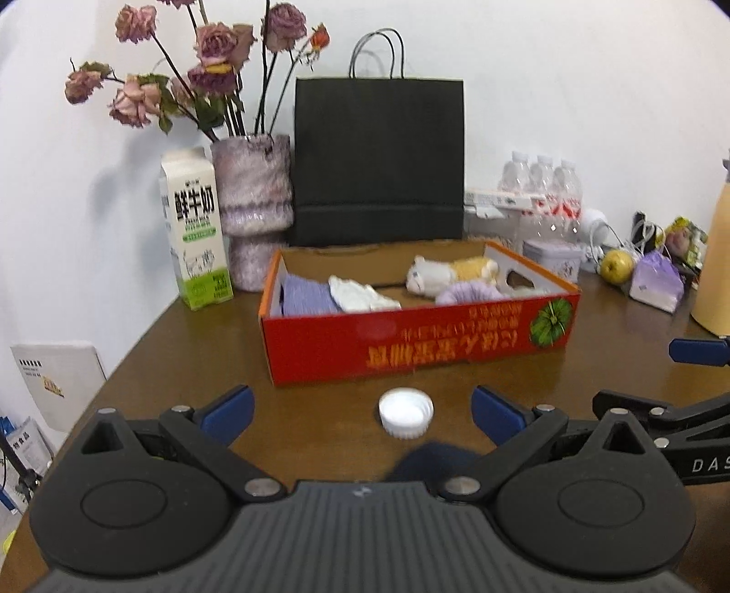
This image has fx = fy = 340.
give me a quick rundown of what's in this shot A brown table against a white wall holds a red cardboard box with soft items in it, a milk carton, a vase of dried-looking flowers, a black paper bag, some clear bottles and a small white round object, with black gripper parts in the foreground.
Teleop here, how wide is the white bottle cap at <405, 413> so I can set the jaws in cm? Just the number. 4.1
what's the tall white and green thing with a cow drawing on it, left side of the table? It's a carton of fresh milk.
